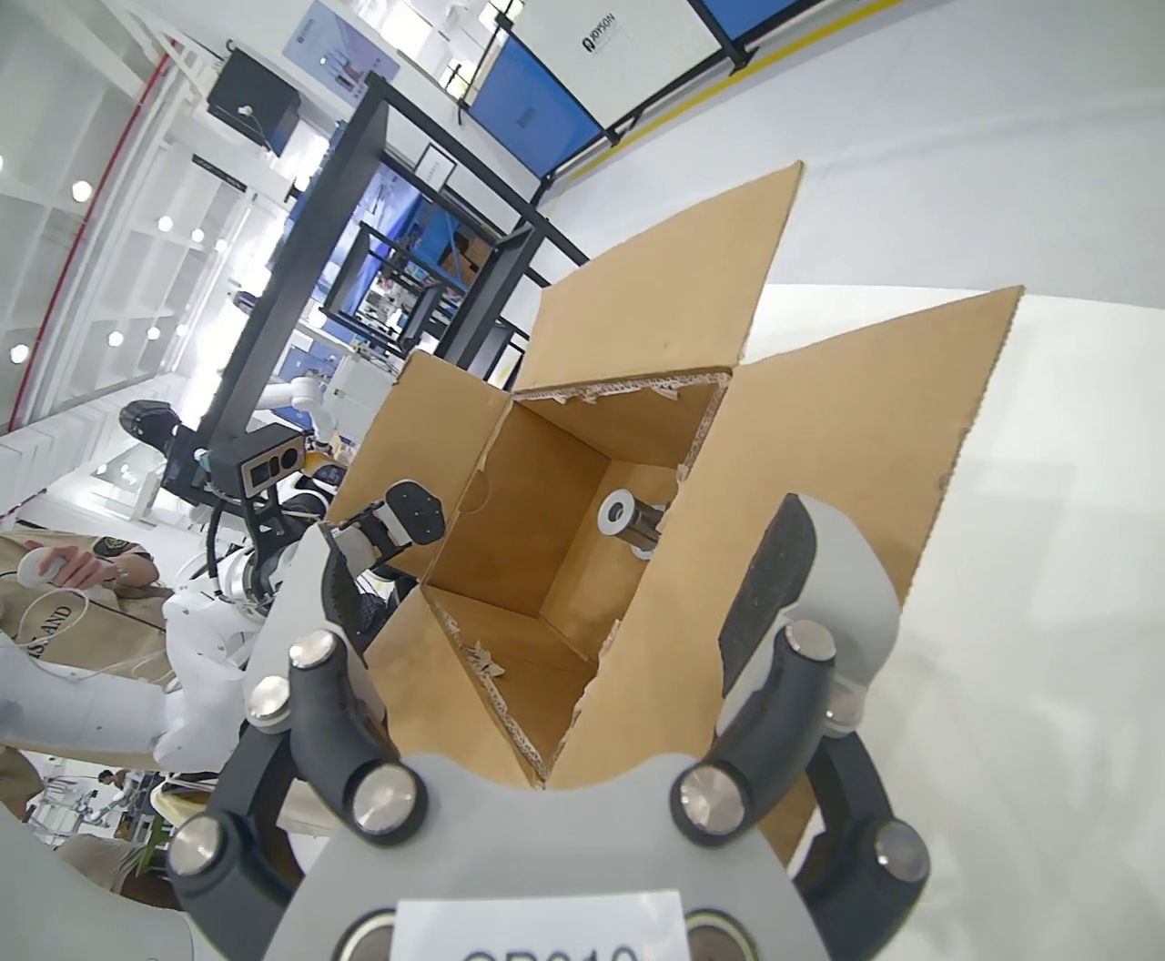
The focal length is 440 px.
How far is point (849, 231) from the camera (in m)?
1.186
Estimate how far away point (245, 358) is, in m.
0.747
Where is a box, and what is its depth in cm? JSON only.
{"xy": [820, 440], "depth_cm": 14.5}
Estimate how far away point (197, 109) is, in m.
3.449
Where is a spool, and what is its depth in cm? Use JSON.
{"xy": [618, 516], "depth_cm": 40.5}
